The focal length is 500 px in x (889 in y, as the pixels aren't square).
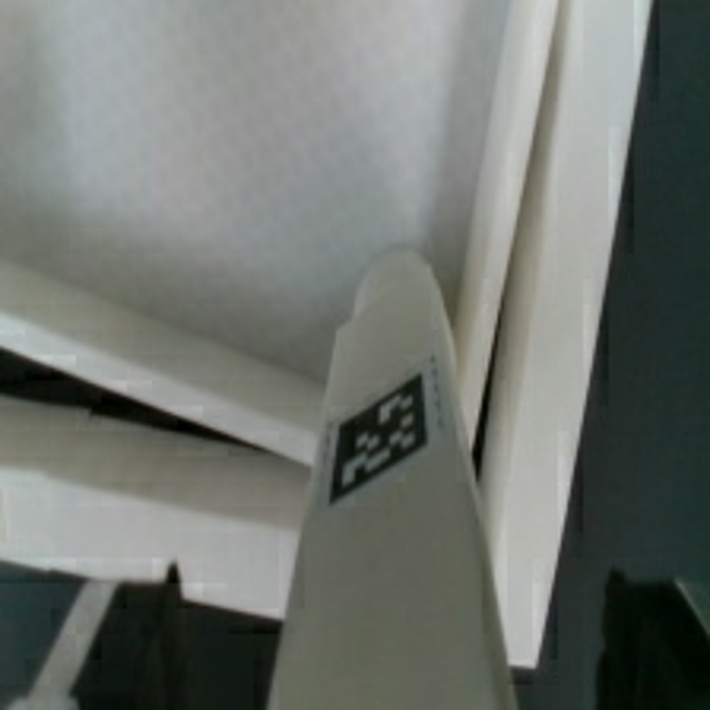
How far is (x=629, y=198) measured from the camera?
0.566 ft

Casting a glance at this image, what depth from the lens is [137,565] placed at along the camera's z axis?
0.559 ft

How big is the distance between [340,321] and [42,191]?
0.347ft

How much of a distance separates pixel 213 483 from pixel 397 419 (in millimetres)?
96

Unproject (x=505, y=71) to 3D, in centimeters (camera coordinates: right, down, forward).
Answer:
(4.5, -4.8, 15.4)

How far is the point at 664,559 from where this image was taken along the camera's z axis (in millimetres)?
199

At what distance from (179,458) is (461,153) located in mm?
116

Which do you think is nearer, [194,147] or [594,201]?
[594,201]

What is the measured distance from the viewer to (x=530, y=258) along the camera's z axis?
0.504 ft

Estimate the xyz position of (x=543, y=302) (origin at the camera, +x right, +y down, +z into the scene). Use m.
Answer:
(0.055, -0.008, 0.151)

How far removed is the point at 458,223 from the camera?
17.3 cm

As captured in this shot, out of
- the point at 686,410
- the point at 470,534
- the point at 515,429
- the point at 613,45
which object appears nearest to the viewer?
the point at 470,534

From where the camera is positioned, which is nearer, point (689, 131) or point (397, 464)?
point (397, 464)

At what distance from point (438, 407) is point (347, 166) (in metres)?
0.085

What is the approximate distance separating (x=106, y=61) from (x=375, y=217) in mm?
94

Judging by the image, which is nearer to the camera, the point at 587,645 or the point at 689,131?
the point at 689,131

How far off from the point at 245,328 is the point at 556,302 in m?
0.105

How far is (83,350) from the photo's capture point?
6.42 inches

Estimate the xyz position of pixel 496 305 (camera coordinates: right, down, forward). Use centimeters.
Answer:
(4.2, -0.8, 15.5)

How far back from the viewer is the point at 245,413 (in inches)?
6.51

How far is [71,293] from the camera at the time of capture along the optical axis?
0.584 feet

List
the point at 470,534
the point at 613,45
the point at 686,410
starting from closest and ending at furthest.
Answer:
the point at 470,534 < the point at 613,45 < the point at 686,410

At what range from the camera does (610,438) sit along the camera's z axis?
0.189 m
